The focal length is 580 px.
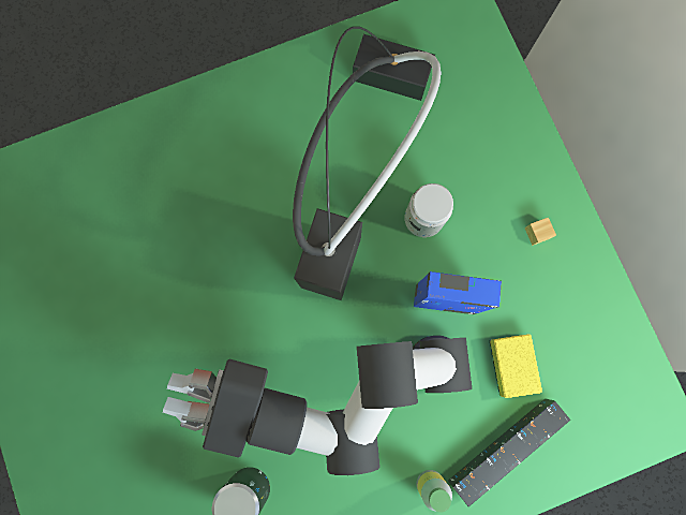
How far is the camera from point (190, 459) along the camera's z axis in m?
0.927

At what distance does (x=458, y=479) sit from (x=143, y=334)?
1.828 ft

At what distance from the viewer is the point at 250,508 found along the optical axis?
798 millimetres

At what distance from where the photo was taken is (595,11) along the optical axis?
1.234m

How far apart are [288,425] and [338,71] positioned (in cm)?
63.0

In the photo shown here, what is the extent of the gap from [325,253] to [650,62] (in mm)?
794

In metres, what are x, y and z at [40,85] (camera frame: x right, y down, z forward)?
(-1.038, -0.590, 1.977)

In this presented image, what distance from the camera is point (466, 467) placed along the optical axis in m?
0.908

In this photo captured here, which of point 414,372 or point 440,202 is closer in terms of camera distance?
point 414,372

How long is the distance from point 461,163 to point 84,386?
735 mm

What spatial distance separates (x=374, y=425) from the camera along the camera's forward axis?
710 millimetres

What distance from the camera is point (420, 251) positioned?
0.977m

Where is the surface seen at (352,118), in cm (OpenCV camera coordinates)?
(1.6, -24.5, 101.6)

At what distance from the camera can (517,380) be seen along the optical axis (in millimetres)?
907

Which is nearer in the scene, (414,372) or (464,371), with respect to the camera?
(414,372)

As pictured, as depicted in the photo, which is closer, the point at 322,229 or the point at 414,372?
the point at 414,372

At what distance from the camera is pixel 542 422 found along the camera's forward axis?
0.885 metres

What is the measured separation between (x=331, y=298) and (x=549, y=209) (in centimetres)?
40.2

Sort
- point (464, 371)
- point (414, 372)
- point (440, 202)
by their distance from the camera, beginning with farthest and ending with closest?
point (440, 202) → point (464, 371) → point (414, 372)

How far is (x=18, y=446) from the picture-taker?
3.059 feet

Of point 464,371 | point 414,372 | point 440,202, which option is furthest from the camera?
point 440,202

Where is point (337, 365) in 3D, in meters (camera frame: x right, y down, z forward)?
(-0.010, 0.177, 0.948)

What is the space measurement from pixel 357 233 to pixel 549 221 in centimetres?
33.7
